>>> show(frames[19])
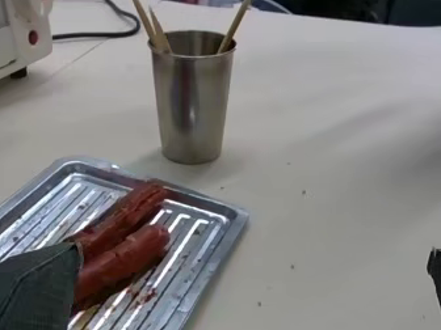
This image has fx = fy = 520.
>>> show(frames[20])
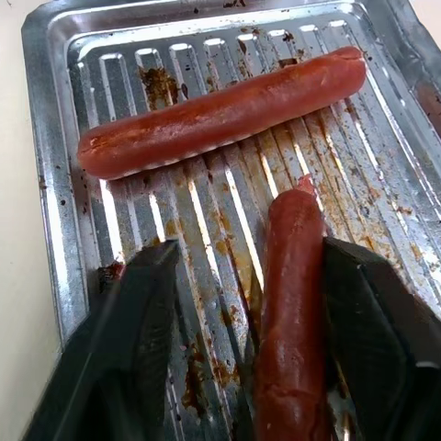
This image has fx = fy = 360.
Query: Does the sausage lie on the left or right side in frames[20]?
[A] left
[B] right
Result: A
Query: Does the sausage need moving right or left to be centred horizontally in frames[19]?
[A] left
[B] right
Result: B
